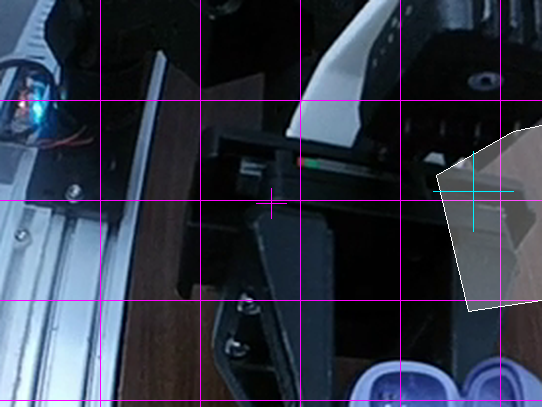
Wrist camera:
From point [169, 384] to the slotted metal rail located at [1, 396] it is 102 millimetres.
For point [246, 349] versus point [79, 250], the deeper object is point [79, 250].
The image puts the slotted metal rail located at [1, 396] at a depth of 357 millimetres.
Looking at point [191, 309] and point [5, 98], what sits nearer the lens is point [191, 309].
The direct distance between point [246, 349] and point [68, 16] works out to 281 millimetres.
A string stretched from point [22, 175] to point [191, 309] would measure 154 millimetres.
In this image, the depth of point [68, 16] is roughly 387 millimetres.
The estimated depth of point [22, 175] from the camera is 451 millimetres.
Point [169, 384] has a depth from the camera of 389 millimetres.
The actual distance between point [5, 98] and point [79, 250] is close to 152 millimetres.
